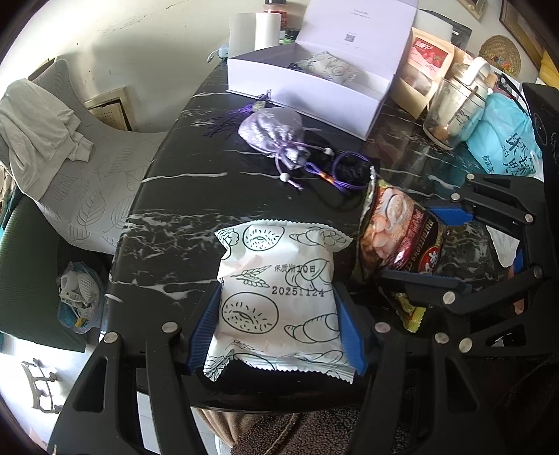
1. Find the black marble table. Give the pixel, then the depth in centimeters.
(x=196, y=195), 18.1 cm
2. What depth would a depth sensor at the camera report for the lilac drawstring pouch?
18.5 cm
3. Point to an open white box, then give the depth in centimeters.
(x=307, y=87), 22.8 cm
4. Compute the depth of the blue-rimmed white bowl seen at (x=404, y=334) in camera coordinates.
can't see any blue-rimmed white bowl
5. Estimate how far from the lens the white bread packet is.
10.0 cm
